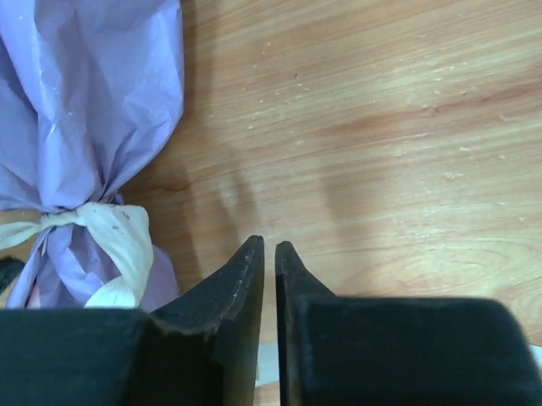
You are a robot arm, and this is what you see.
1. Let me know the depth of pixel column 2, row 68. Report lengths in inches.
6.0 in
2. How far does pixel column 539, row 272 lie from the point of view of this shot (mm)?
174 mm
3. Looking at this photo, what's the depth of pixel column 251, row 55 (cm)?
19.5 cm
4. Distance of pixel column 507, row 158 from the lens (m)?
0.170 m
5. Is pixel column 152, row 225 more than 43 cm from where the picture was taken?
no
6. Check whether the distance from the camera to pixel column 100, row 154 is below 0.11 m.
no
